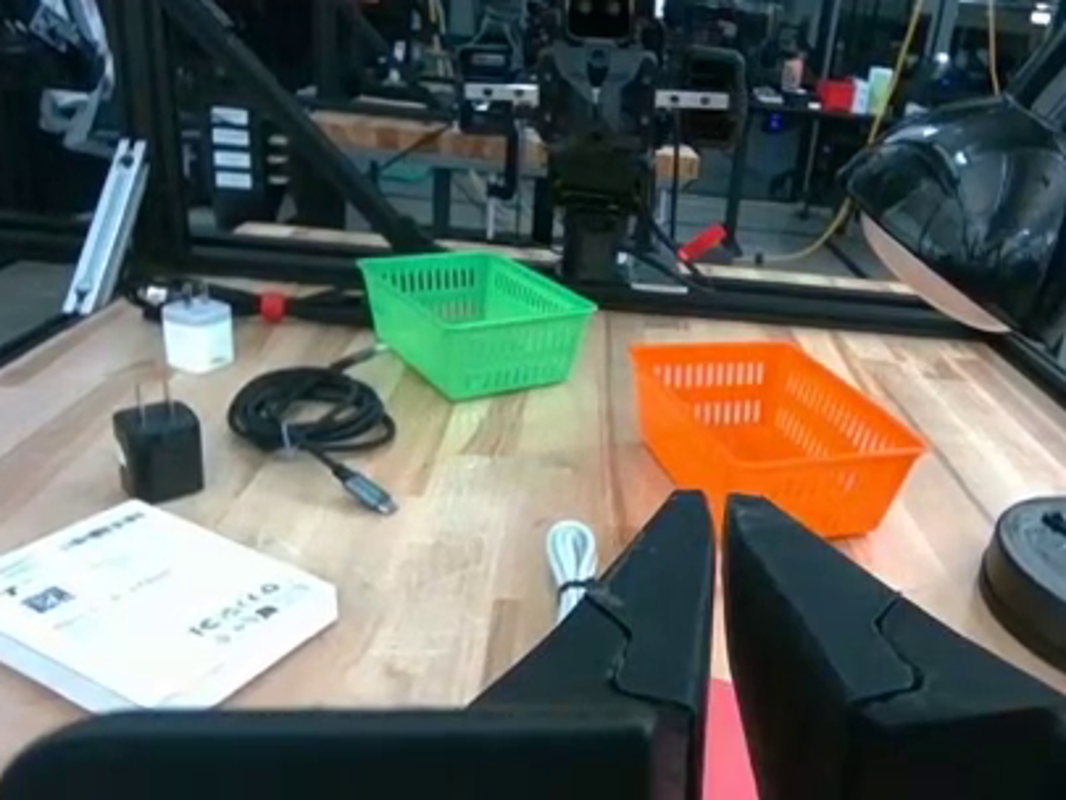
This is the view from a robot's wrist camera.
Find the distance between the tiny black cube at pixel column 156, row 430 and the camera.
Approx. 39.7 cm.

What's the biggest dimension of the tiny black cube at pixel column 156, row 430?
Approx. 4.6 cm.

